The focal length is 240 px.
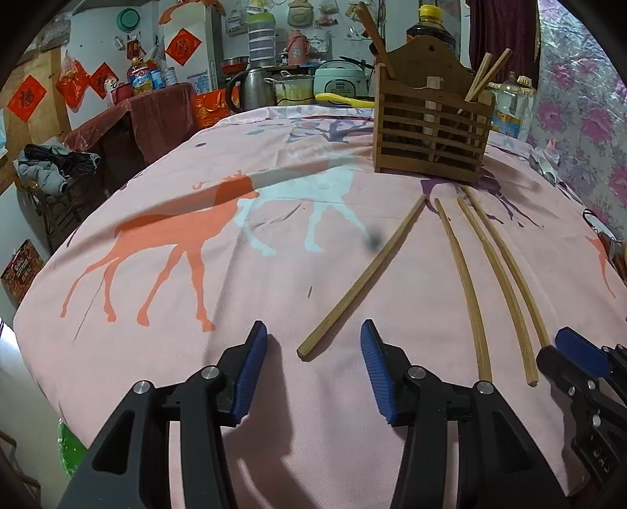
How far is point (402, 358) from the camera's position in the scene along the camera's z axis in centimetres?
8.7

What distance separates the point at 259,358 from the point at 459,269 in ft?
0.493

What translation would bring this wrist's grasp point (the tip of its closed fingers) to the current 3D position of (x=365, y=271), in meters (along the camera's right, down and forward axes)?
(0.034, -0.031, 0.027)

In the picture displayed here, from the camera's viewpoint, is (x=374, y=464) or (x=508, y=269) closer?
(x=374, y=464)

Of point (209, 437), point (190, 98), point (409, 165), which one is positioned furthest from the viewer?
point (190, 98)

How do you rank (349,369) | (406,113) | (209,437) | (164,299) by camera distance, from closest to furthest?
1. (209,437)
2. (349,369)
3. (164,299)
4. (406,113)

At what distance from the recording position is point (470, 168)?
24.8 cm

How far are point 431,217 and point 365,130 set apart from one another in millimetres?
301

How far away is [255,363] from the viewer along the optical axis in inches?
3.73

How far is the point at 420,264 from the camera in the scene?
0.162 meters

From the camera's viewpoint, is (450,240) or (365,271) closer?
(365,271)

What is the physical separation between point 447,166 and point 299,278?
24.0 centimetres

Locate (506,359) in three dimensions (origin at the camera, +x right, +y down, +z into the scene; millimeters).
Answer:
(116, 56, 104)

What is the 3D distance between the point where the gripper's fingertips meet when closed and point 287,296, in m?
0.027

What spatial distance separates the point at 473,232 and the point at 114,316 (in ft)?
1.012

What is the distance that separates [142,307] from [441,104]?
0.345 m

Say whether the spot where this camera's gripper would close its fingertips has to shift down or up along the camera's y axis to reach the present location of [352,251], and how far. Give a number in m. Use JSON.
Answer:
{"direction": "up", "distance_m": 0.045}

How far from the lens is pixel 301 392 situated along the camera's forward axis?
0.337 ft

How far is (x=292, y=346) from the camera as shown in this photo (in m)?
0.121

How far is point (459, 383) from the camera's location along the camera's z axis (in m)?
0.100

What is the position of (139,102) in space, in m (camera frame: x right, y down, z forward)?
(-1.121, -1.049, 0.950)

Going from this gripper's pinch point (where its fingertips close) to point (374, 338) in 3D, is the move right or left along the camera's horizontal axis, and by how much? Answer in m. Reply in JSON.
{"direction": "right", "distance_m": 0.027}

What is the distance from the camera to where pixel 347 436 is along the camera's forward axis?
86mm

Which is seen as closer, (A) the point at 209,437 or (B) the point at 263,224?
(A) the point at 209,437

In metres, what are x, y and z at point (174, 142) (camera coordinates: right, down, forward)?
(-1.106, -0.977, 1.474)

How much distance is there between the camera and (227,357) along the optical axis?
87 mm

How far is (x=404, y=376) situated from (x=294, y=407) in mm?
54
